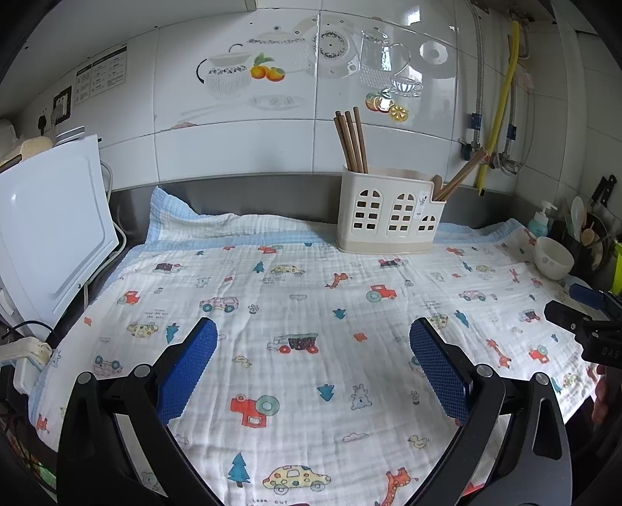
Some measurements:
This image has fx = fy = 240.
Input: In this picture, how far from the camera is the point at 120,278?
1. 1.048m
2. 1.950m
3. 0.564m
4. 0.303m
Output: 4
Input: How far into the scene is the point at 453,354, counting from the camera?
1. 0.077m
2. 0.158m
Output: 1
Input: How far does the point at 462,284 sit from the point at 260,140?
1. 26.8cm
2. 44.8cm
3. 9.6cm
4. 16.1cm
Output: 2
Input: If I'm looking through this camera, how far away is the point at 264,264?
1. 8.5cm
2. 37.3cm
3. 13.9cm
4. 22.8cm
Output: 2
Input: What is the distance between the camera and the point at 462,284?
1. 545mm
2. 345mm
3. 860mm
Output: 2
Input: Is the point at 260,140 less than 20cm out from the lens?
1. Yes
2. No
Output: 2
